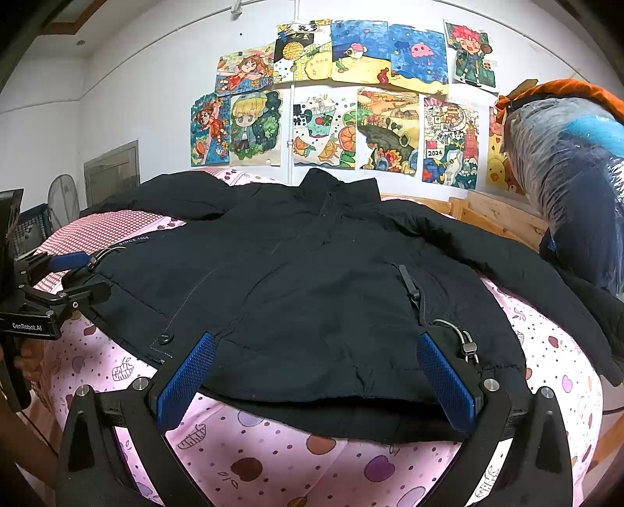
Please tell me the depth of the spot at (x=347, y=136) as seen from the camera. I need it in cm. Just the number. 86.4
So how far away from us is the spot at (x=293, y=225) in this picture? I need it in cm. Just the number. 51.2
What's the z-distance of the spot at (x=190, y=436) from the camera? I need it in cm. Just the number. 11.4
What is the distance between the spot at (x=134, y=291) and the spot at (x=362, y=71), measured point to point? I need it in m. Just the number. 1.030
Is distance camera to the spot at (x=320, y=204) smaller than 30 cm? no
